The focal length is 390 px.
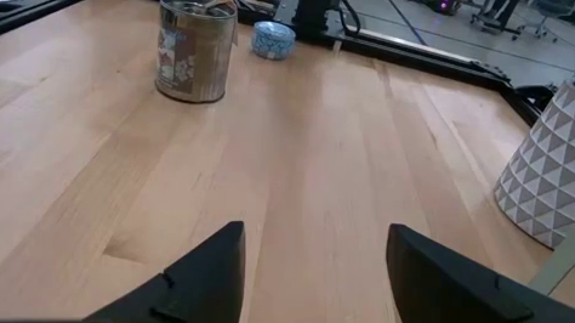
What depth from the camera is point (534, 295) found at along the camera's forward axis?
0.07 meters

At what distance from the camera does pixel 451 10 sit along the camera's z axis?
4.54 metres

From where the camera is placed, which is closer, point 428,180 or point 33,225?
point 33,225

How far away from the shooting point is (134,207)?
27.6 centimetres

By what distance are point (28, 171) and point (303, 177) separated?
0.21 m

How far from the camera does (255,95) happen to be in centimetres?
47.1

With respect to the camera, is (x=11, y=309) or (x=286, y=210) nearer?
(x=11, y=309)

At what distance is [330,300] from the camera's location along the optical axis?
0.25m

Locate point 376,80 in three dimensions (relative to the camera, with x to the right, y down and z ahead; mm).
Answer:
(138, -124, 615)

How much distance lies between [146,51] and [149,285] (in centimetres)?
48.5

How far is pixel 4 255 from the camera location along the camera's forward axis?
8.68 inches

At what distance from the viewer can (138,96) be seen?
40.3cm

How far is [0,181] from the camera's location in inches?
10.43

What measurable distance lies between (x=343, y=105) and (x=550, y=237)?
0.876ft

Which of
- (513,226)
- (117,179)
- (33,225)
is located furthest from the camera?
(513,226)

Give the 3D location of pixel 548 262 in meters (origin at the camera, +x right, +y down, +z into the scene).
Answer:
(0.153, 0.059, 0.229)

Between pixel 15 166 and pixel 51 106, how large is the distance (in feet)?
0.30

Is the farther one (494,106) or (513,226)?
(494,106)

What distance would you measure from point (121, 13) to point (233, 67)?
0.21 m

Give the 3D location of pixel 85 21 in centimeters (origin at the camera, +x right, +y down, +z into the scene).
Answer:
(-27.4, -19.0, 53.6)

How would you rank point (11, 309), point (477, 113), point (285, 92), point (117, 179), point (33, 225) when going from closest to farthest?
point (11, 309)
point (33, 225)
point (117, 179)
point (285, 92)
point (477, 113)

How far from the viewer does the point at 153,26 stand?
58.1cm

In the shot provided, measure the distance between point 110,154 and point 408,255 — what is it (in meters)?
0.28
